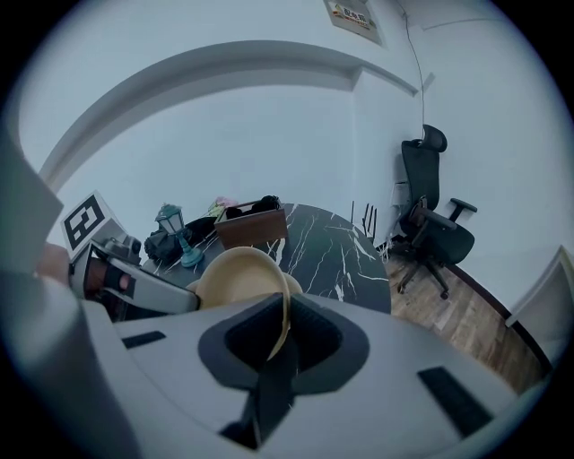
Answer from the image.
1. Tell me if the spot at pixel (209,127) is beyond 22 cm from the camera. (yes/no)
yes
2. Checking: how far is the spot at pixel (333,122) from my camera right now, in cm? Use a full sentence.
The distance from the camera to the spot at pixel (333,122) is 65.2 cm.
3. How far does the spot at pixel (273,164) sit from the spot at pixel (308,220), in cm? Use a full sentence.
The segment joining the spot at pixel (308,220) and the spot at pixel (273,164) has a length of 39.3 cm.
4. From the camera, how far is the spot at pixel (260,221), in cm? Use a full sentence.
Relative to the camera, the spot at pixel (260,221) sits at a depth of 37.1 cm.
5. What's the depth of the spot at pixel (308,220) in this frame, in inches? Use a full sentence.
The spot at pixel (308,220) sits 19.1 in from the camera.
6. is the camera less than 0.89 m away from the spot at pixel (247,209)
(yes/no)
yes
